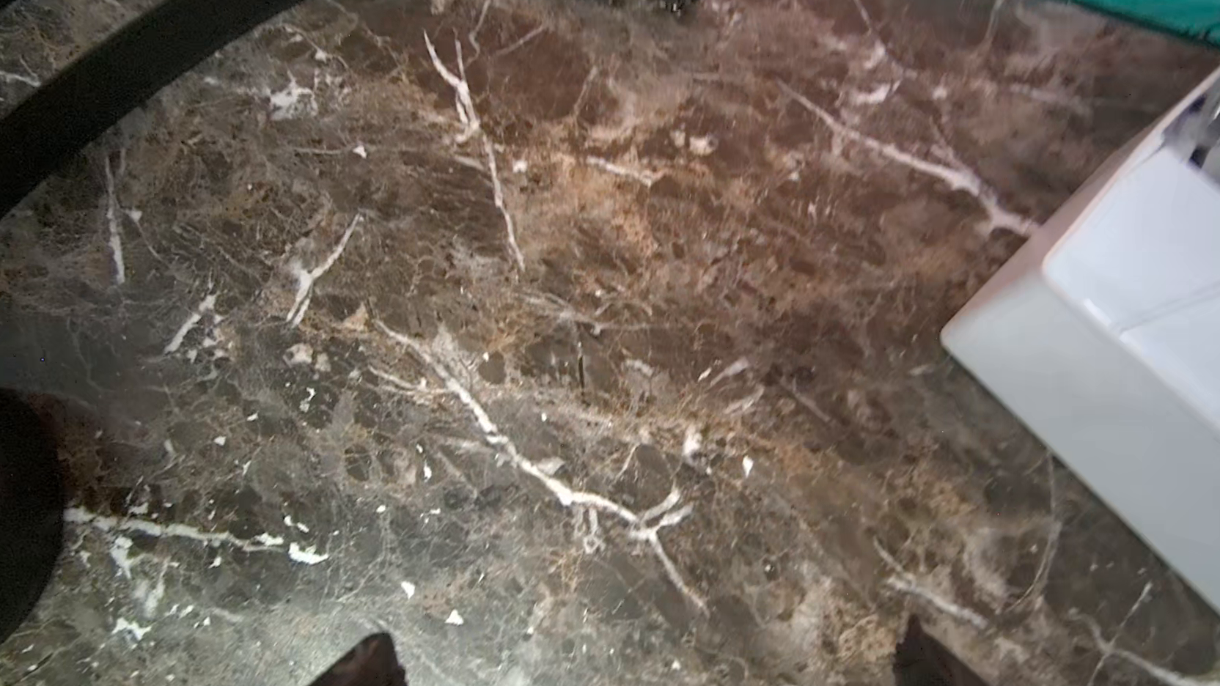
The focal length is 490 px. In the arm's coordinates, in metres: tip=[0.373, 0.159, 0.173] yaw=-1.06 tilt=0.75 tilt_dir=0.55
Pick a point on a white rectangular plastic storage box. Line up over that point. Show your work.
White rectangular plastic storage box: pixel (1134, 409)
Where the gripper would land: (656, 577)
Offset right in the picture ≈ 0.192 m
Offset up in the picture ≈ 0.066 m
Picture right, in the arm's axes = (cos(yaw), sin(yaw)) = (cos(-1.06), sin(-1.06)) = (0.489, -0.872)
Picture up, in the arm's axes = (-sin(yaw), cos(yaw)) = (0.872, 0.489)
Move = offset right × picture right + offset up × picture up = 0.192 × (0.489, -0.872) + 0.066 × (0.872, 0.489) = (0.151, -0.135) m
New position = tip + move = (0.373, 0.159) + (0.151, -0.135) = (0.524, 0.024) m
Distance to move = √(0.151² + (-0.135)²) = 0.203 m
Lined up to begin with (within 0.02 m)? 0.203 ≥ 0.02, so no
